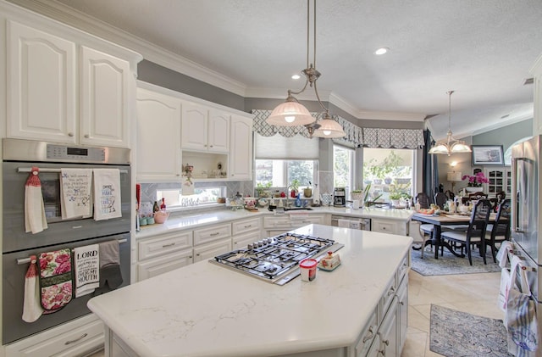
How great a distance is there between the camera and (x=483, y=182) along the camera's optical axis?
8195 millimetres

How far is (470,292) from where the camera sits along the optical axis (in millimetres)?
3195

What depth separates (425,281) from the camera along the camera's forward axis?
3.51 m

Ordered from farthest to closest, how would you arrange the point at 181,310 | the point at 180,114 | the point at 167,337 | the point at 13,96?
the point at 180,114 → the point at 13,96 → the point at 181,310 → the point at 167,337

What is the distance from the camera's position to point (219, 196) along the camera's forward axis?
3.92 m

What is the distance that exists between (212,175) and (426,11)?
2.94 meters

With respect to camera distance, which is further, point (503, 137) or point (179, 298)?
point (503, 137)

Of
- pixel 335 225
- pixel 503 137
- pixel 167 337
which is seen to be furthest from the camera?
pixel 503 137

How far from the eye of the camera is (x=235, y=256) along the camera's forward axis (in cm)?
166

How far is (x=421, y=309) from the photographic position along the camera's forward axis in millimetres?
2820

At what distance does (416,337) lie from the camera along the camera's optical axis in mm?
2320

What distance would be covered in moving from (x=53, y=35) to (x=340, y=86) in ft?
11.4

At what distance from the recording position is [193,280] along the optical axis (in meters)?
1.34

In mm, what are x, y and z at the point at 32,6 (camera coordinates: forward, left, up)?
(2041, 1919, 1384)

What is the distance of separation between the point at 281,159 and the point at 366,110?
2.51 metres

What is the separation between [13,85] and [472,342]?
3.98 meters

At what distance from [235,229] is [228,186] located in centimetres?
93

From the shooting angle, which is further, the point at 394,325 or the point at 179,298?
the point at 394,325

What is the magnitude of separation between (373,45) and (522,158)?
170 cm

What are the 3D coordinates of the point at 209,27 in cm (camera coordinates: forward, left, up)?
(242, 59, 144)

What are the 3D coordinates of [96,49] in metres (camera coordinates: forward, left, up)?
(1.91, 1.32, 0.97)

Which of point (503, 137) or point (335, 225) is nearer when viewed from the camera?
point (335, 225)

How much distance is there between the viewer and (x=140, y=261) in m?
2.26
